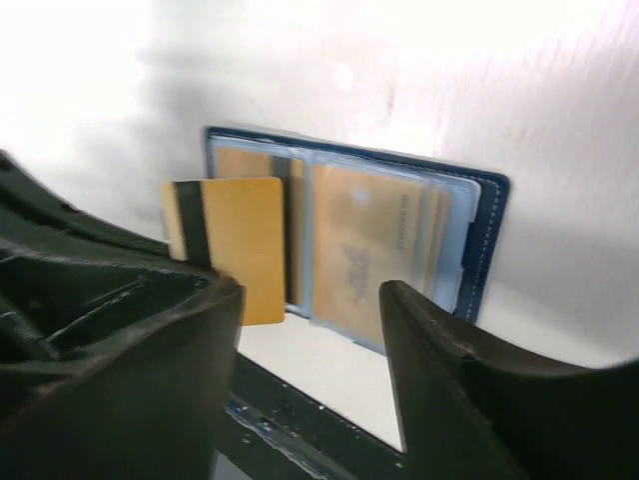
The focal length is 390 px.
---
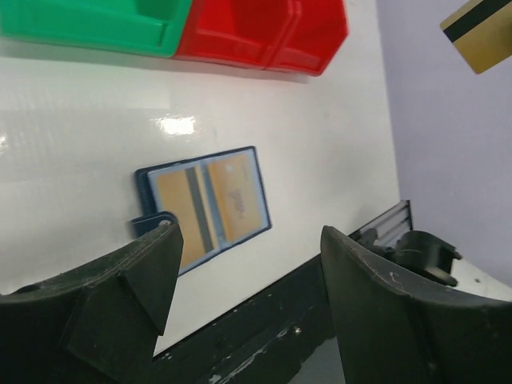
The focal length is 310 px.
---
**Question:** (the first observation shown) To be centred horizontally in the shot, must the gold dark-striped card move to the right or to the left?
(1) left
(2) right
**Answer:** (2) right

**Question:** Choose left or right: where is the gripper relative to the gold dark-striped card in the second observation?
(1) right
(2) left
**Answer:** (2) left

